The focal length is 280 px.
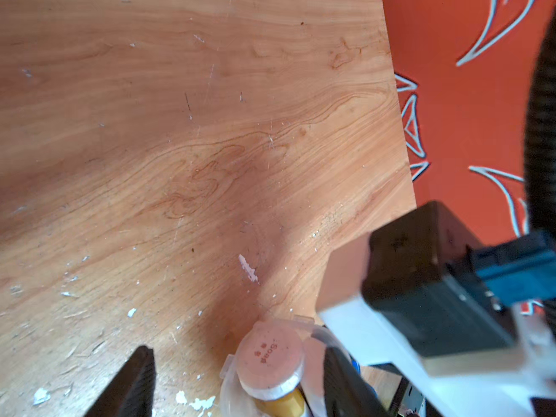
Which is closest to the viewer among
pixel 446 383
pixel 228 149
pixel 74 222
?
pixel 446 383

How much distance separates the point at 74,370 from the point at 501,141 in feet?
1.990

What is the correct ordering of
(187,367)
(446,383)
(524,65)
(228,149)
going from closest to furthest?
(446,383), (187,367), (228,149), (524,65)

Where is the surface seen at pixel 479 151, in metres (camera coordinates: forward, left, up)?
(0.516, -0.332, 0.090)

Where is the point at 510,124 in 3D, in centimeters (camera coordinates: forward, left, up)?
(48.0, -35.4, 12.2)

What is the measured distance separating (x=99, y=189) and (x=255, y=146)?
4.90 inches

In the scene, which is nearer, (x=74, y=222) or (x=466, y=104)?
(x=74, y=222)

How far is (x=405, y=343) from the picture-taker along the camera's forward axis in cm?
11.2

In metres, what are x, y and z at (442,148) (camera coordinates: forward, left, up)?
(0.545, -0.289, 0.102)

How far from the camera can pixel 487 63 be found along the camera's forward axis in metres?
0.464

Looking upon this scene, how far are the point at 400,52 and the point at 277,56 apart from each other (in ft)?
1.190

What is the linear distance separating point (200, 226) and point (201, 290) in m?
0.041

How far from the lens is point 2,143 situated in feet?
0.368

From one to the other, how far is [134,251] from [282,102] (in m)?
0.176

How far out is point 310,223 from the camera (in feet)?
0.945

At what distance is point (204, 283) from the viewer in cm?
19.3

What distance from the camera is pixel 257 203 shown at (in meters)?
0.233

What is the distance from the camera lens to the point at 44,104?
0.123m

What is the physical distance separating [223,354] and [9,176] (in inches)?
6.53

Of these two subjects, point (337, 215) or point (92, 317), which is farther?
point (337, 215)

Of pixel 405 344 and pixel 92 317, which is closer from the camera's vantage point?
pixel 405 344

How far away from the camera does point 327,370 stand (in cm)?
8.7

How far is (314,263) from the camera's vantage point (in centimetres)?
29.2
